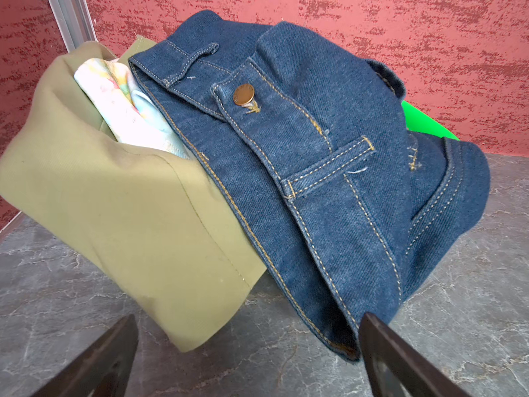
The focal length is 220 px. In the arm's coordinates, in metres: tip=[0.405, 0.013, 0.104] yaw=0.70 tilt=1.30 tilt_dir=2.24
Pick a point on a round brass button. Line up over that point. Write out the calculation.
Round brass button: pixel (244, 93)
Going straight down, the gripper lands at: (233, 383)
Gap right in the image ≈ -0.004 m
Gap up in the image ≈ 0.132 m
Image right, in the arm's axes = (cos(yaw), sin(yaw)) = (cos(0.70), sin(0.70)) = (0.765, 0.644)
Image up, in the arm's axes = (-sin(yaw), cos(yaw)) = (-0.644, 0.765)
Move = gap right * image right + gap up * image up = -0.004 * (0.765, 0.644) + 0.132 * (-0.644, 0.765) = (-0.088, 0.098) m
Target = tip + move = (0.405, 0.013) + (-0.088, 0.098) = (0.317, 0.111) m
Distance to move = sqrt((-0.088)^2 + 0.098^2) = 0.132 m
Lined up before the move (within 0.02 m)? 0.132 >= 0.02, so no
